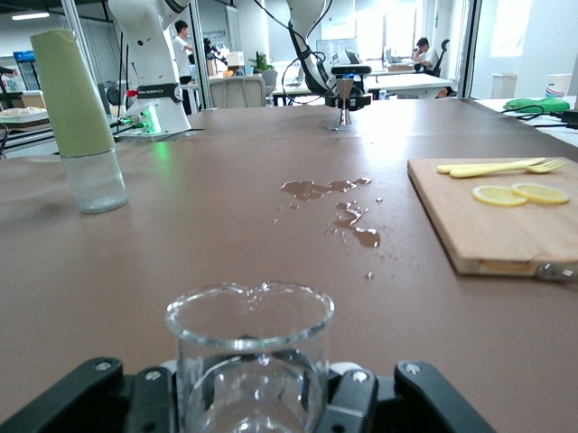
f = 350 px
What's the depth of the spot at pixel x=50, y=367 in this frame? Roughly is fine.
The spot at pixel x=50, y=367 sits 23 cm from the camera.
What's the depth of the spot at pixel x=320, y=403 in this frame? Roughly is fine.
The spot at pixel x=320, y=403 sits 9 cm from the camera.
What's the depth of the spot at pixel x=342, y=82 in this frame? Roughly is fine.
The spot at pixel x=342, y=82 sits 93 cm from the camera.
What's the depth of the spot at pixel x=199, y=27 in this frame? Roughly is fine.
The spot at pixel x=199, y=27 sits 156 cm from the camera.
